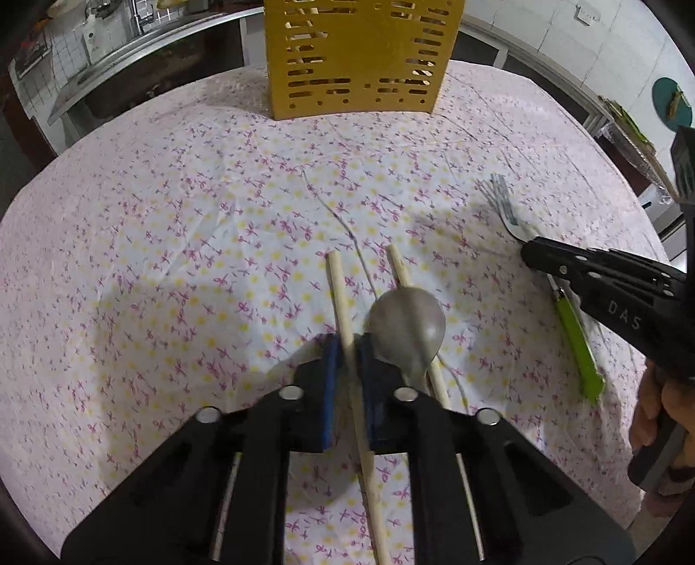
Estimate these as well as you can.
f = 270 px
Q: Give me the depth of the spot at (289, 390).
(a) 78 mm
(b) 109 mm
(c) 56 mm
(d) 153 mm
A: a
Q: Depth of the spot at (349, 113) from the viewer?
(a) 203 mm
(b) 413 mm
(c) 589 mm
(d) 289 mm
A: a
Q: Is the spot at (245, 100) at less than 400 mm from the camera?
(a) Yes
(b) No
A: a
Q: How much farther off is the spot at (475, 183) than the spot at (370, 283)?
(a) 42 mm
(b) 19 mm
(c) 191 mm
(d) 89 mm
A: a
